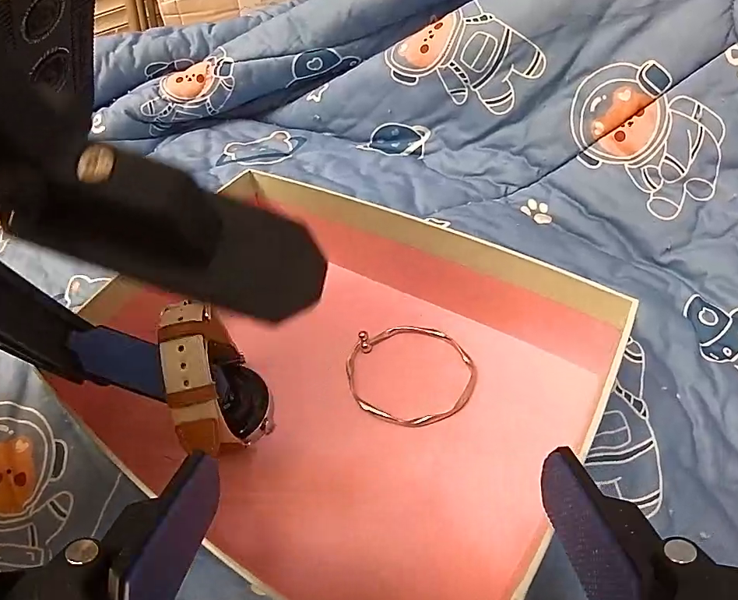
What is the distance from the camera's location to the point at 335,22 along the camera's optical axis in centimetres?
32.3

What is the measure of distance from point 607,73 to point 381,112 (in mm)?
163

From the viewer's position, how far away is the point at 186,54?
0.360 meters

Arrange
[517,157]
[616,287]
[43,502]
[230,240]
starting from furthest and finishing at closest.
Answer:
1. [517,157]
2. [616,287]
3. [43,502]
4. [230,240]

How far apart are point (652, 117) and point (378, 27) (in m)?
0.214

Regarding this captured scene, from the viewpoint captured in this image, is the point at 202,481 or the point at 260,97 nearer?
the point at 202,481

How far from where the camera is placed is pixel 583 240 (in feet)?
0.883

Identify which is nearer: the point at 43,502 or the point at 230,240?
the point at 230,240

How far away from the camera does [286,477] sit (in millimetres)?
174

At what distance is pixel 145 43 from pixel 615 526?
455 millimetres

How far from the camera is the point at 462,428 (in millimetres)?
187

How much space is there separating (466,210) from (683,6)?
19.9 cm

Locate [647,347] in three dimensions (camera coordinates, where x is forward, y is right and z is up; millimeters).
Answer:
(209, 138, -23)

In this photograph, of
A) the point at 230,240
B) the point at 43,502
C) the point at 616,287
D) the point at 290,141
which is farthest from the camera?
the point at 290,141

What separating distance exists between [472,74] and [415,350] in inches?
7.60

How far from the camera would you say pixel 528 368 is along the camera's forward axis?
0.672 ft

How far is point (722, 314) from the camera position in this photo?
0.219 meters

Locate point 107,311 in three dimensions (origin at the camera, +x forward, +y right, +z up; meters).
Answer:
(0.194, -0.119, -0.004)

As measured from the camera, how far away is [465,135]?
1.033 feet

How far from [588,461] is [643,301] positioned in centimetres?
10.6

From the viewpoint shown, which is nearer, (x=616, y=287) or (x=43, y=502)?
(x=43, y=502)

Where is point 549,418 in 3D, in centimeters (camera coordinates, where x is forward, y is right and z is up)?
(18.6, 7.6, -4.9)

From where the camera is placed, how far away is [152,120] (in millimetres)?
352
